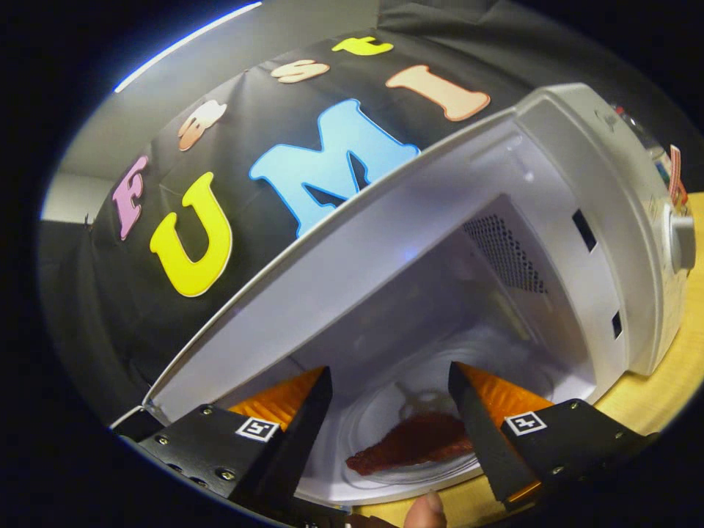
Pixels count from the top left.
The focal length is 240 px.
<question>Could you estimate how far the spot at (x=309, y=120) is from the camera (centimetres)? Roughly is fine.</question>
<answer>Around 52 cm.</answer>
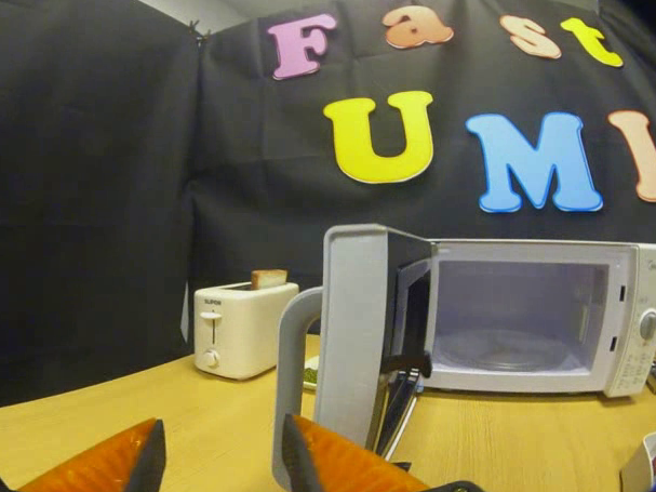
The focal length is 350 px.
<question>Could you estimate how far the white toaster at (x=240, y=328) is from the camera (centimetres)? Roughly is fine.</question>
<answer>Around 51 cm.</answer>
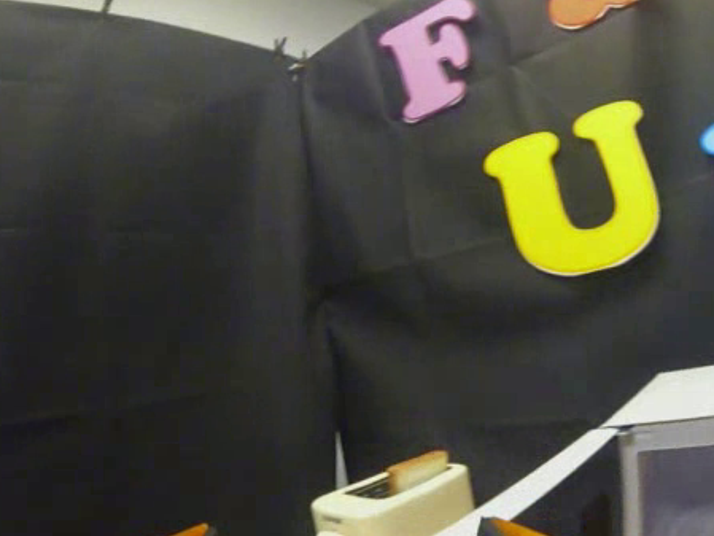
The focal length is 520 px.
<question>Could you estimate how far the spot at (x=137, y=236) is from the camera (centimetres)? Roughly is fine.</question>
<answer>Around 94 cm.</answer>
